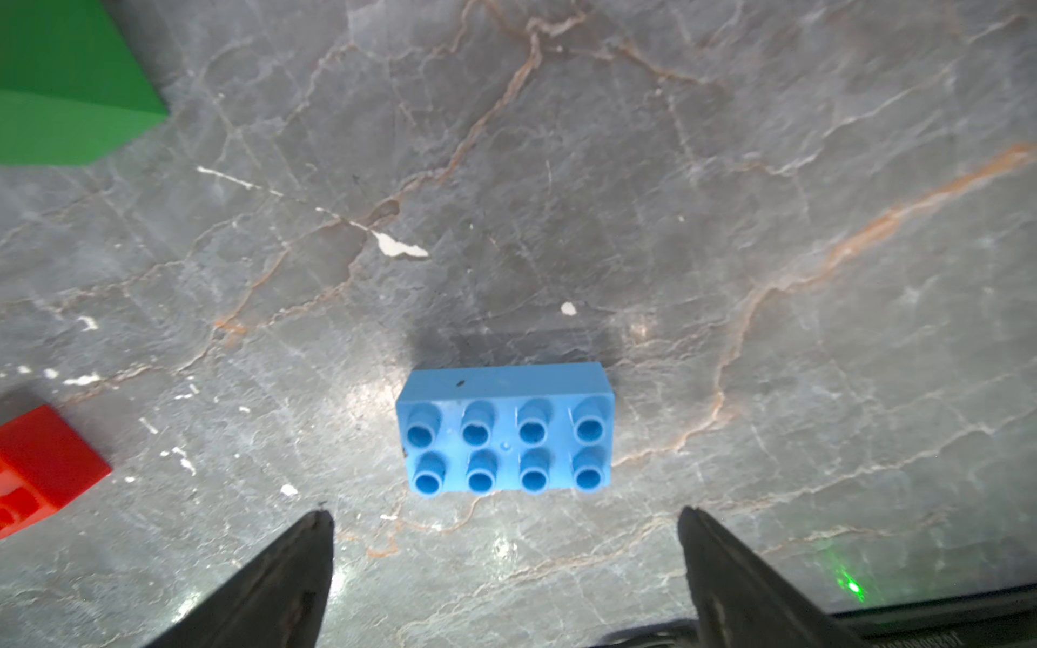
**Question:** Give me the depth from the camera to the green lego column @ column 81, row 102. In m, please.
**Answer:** Approximately 0.078 m.

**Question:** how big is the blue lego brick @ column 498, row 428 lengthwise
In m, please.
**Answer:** I'd guess 0.060 m.

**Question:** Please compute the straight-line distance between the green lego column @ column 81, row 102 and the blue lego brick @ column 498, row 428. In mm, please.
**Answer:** Looks like 118 mm.

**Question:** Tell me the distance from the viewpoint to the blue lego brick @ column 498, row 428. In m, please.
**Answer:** I'd estimate 0.104 m.

